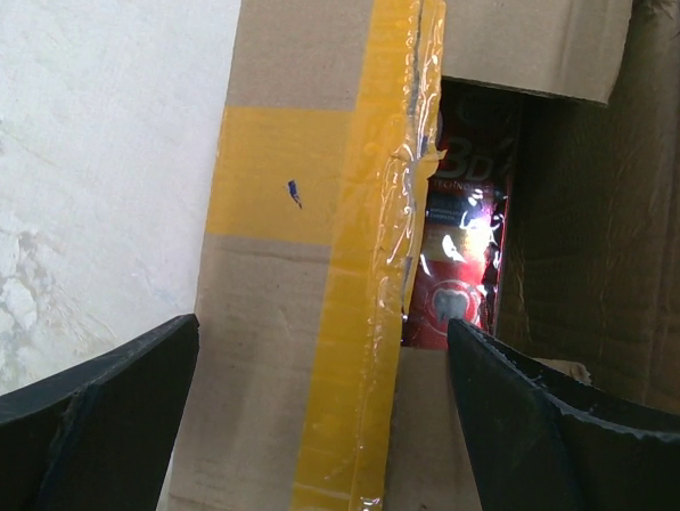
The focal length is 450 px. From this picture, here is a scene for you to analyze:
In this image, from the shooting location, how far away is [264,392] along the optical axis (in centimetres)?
15.4

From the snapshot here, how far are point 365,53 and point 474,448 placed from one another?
135 millimetres

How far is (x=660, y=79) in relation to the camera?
161mm

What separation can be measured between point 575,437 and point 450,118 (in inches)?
10.06

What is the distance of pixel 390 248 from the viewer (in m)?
0.152

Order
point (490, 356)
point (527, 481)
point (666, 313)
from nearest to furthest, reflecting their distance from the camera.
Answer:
point (527, 481) < point (490, 356) < point (666, 313)

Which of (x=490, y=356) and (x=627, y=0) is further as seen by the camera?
(x=627, y=0)

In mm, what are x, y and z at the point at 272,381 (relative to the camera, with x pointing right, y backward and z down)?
(-23, -154, 44)

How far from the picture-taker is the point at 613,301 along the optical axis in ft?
0.596

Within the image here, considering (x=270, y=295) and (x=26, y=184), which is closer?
(x=270, y=295)

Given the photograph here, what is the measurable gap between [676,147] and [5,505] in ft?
0.664

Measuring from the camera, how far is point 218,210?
0.162 metres

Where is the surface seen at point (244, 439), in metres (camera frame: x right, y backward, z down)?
(-0.033, -0.154, 0.064)

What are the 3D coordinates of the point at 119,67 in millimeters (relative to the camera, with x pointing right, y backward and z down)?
(-185, -369, -156)

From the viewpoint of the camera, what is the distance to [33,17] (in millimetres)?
381

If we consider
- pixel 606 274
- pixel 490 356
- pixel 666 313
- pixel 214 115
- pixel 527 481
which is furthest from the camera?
pixel 214 115

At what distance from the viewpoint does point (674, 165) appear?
0.152 m

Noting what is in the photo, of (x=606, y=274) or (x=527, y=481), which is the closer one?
(x=527, y=481)

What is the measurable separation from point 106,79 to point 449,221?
0.305 metres

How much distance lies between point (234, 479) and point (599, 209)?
18.8 centimetres

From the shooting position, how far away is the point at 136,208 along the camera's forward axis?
1.175 ft

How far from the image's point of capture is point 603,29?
0.511ft

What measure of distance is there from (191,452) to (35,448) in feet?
0.312
